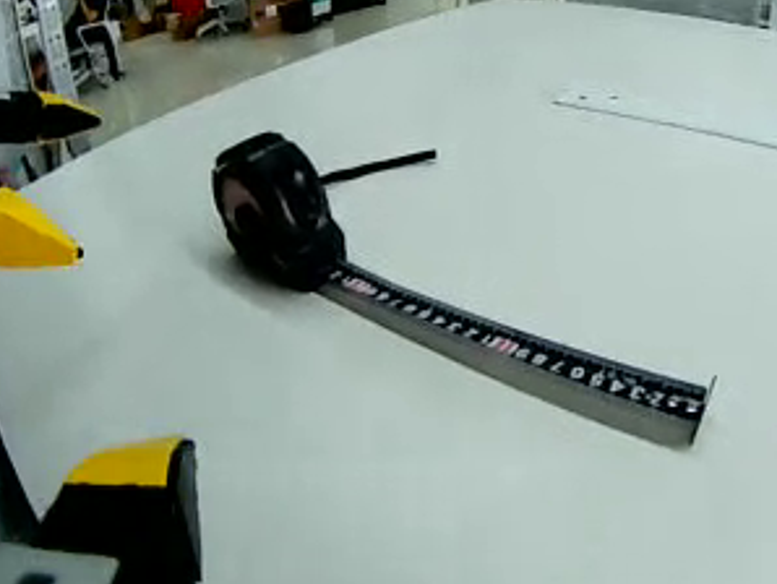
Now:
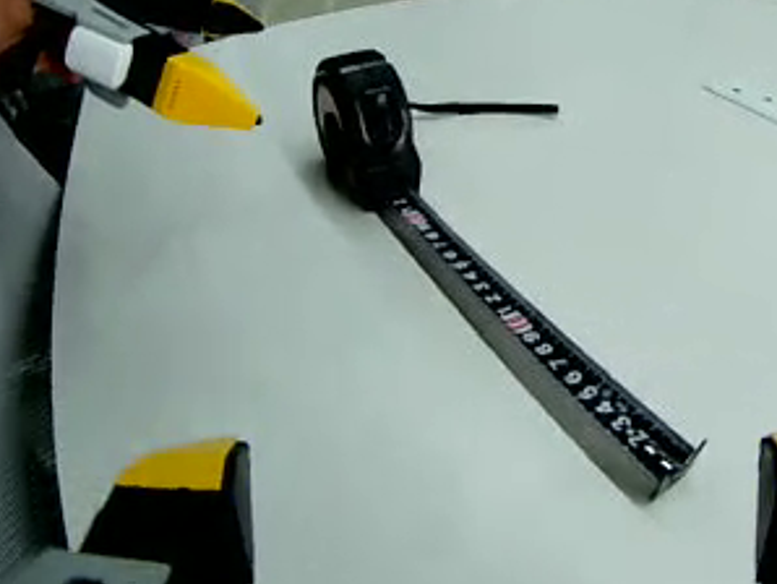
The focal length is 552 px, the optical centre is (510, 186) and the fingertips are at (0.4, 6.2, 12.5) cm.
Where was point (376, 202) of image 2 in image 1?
[314, 280]
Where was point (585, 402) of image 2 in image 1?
[599, 388]
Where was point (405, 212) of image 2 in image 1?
[346, 282]
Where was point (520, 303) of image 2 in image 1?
[497, 329]
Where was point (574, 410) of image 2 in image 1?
[591, 398]
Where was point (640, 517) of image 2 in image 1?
[677, 459]
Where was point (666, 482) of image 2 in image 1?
[699, 424]
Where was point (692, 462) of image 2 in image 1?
[709, 399]
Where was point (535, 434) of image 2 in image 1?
[551, 428]
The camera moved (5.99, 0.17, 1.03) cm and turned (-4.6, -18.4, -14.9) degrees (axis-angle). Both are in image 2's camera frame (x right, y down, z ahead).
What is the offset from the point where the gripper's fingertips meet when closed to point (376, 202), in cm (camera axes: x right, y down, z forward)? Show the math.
Same point in image 1: (314, 280)
Lens distortion: too large to triangulate
Depth ≈ 33.0 cm
Right of the camera ≈ -8.2 cm
Down from the camera ≈ 0.9 cm
From the fingertips = (right, down, depth) - fingertips = (-8.2, 0.9, 33.0) - (0.4, 6.2, 12.5) = (-8.6, -5.3, 20.5) cm
If I closed now, would that point be between the fingertips? no
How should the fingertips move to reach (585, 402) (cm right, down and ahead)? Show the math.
Same point in image 1: (599, 388)
Lens distortion: small
Without the rotation = (599, 388) rotated by (4.6, 18.4, 14.9) degrees = (734, 396)
Parallax in x = 734 - 585 = 149 px
Pixels from centre = 734 - 510 = 224 px
Depth = (focal length · move right - pixels from centre · move ahead) / parallax = (552 · 5.99 - 224 · 1.03) / 149 = (3306.48 - 230.72) / 149 = 3075.76 / 149 = 20.6 cm
Right of the camera ≈ 3.0 cm
Down from the camera ≈ 8.6 cm
From the fingertips = (right, down, depth) - fingertips = (3.0, 8.6, 20.6) - (0.4, 6.2, 12.5) = (2.6, 2.4, 8.1) cm
If I closed now, would that point be between the fingertips? no
